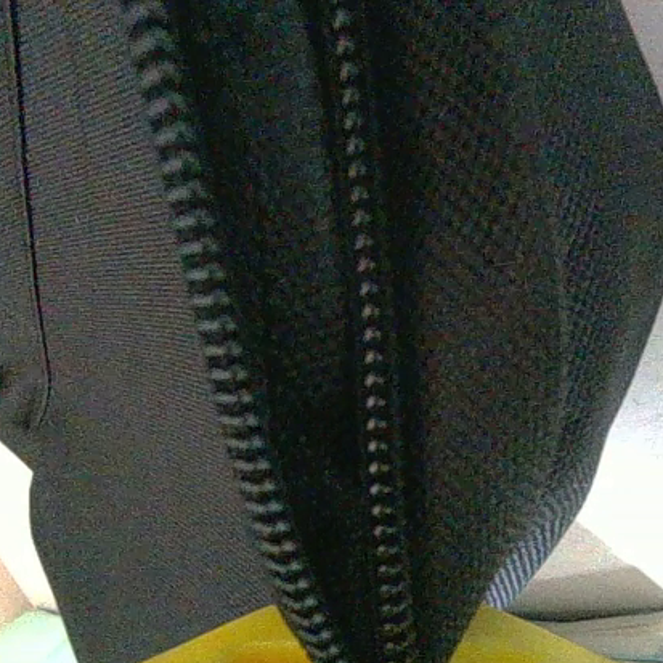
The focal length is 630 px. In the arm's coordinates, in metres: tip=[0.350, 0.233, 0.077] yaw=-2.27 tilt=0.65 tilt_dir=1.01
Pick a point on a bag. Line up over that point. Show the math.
Bag: at (410, 204)
Going straight down, the gripper lands at: (563, 418)
Error right in the image ~ 0.002 m
Error up in the image ~ 0.062 m
Image right, in the arm's axes = (cos(yaw), sin(yaw)) = (cos(-2.27), sin(-2.27)) = (-0.644, -0.765)
Image up, in the arm's axes = (-sin(yaw), cos(yaw)) = (0.765, -0.644)
Move = error right * image right + error up * image up = 0.002 * (-0.644, -0.765) + 0.062 * (0.765, -0.644) = (0.046, -0.041) m
Target = tip + move = (0.350, 0.233) + (0.046, -0.041) = (0.396, 0.192) m
Distance to move = sqrt(0.046**2 + (-0.041)**2) = 0.062 m
Lined up before the move (within 0.02 m)? 0.062 >= 0.02, so no
